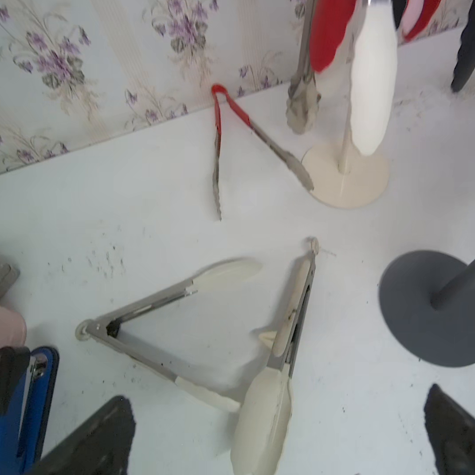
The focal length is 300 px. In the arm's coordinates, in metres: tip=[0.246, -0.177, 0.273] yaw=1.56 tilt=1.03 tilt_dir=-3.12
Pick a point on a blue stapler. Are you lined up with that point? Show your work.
Blue stapler: pixel (22, 371)
Where the gripper would land if lowered straight down: (292, 430)
Gap right in the image ≈ -0.287 m
Gap up in the image ≈ 0.052 m
Image right, in the arm's axes = (cos(yaw), sin(yaw)) = (cos(1.56), sin(1.56)) = (0.011, 1.000)
Image up, in the arm's axes = (-sin(yaw), cos(yaw)) = (-1.000, 0.011)
Move = gap right × image right + gap up × image up = -0.287 × (0.011, 1.000) + 0.052 × (-1.000, 0.011) = (-0.055, -0.286) m
Goal = tip + move = (0.246, -0.177) + (-0.055, -0.286) = (0.191, -0.463) m
Length of the move = √((-0.055)² + (-0.286)²) = 0.291 m
Lined up (within 0.02 m)? 0.291 ≥ 0.02, so no
